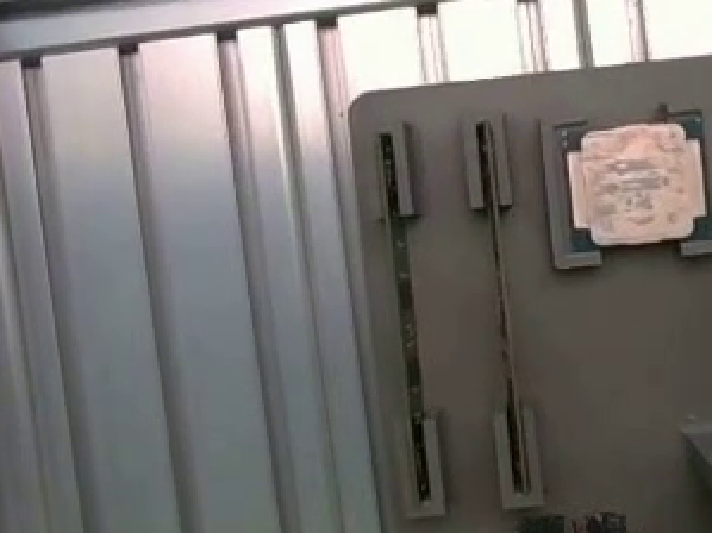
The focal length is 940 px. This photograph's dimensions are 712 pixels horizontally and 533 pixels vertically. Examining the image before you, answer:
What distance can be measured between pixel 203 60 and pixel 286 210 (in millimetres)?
69

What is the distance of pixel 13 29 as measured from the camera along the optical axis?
1.305ft

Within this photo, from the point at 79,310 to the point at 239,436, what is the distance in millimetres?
82

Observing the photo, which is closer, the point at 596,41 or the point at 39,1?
the point at 596,41

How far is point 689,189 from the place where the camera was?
33.2cm

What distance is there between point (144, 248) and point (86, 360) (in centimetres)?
5.0

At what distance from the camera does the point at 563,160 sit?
343 millimetres

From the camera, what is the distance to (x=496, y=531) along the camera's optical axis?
36.1 cm

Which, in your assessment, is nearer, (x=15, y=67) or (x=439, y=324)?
(x=439, y=324)

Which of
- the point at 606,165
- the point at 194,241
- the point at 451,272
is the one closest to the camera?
the point at 606,165

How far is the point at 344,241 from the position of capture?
37.9cm

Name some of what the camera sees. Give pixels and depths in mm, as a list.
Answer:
- CPU [629,182]: 334 mm

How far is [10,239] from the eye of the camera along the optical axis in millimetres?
402

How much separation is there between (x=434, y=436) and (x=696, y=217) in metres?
0.13

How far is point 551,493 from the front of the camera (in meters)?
0.36

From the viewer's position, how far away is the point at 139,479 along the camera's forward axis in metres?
0.40

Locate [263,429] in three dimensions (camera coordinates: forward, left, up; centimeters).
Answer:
(38.6, 3.5, -6.5)

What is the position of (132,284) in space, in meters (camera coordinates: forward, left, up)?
(0.393, 0.087, -0.007)
